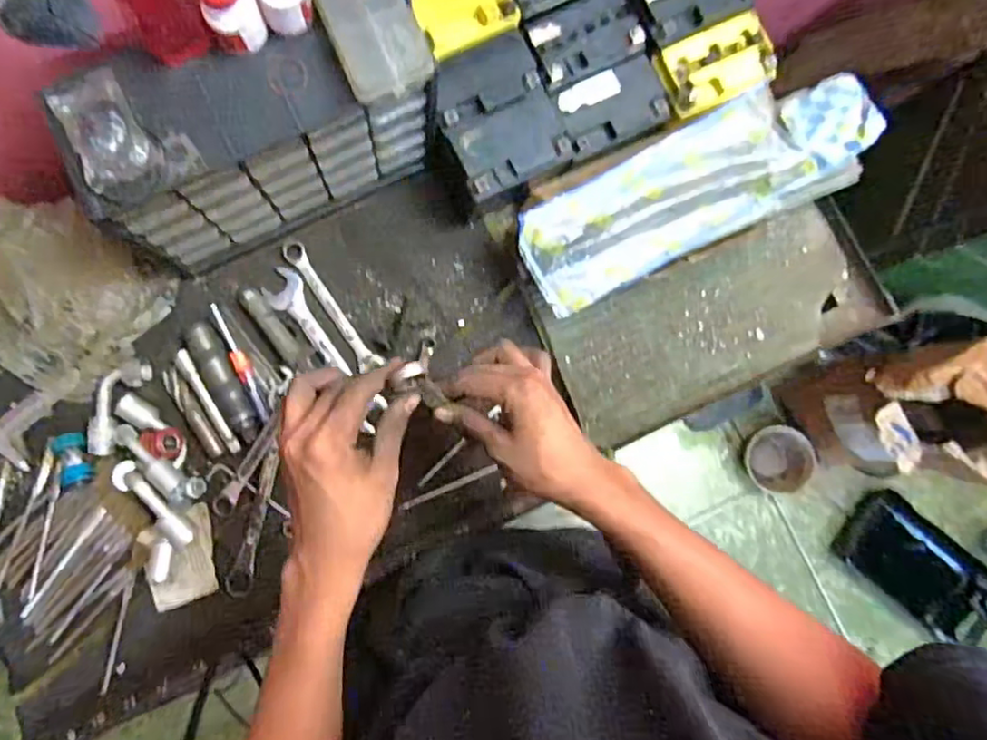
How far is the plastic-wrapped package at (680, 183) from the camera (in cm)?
62.7
